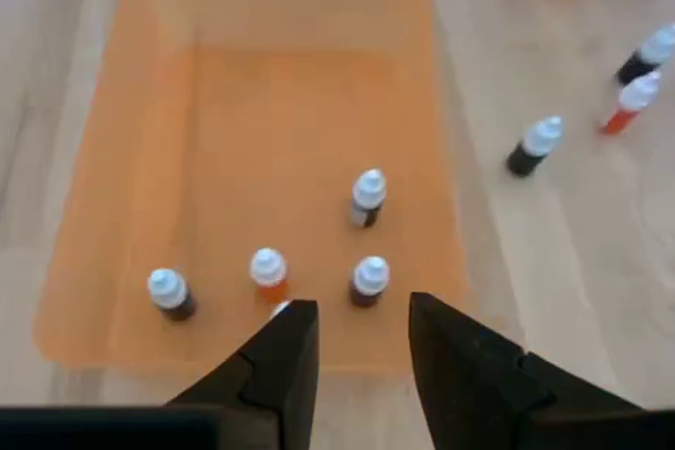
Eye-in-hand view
end effector lateral offset to the tiny white-topped bottle at (369, 189) ... 1.7 centimetres to the right.
forward end effector travel left to the tiny white-topped bottle at (369, 189) ... 15.7 centimetres.
